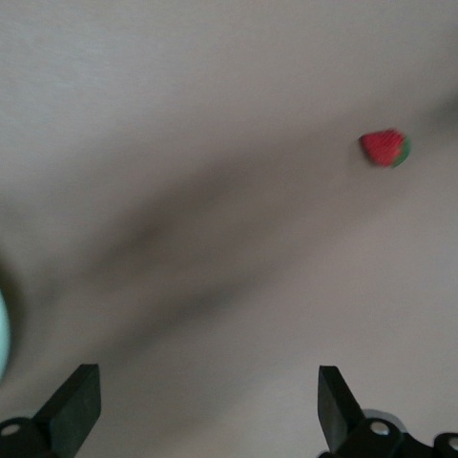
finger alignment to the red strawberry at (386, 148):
Right: 13.6 cm / up: 12.0 cm.
